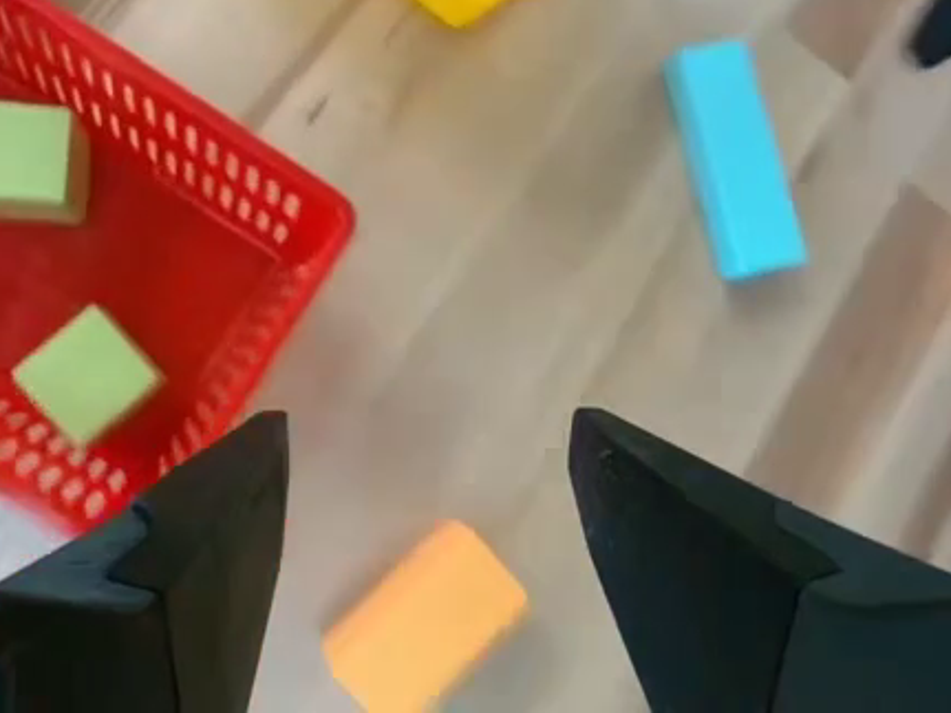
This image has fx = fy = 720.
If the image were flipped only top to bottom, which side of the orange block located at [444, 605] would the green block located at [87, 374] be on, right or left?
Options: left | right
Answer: left
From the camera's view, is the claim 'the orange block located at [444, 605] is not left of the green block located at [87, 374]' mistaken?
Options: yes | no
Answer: no
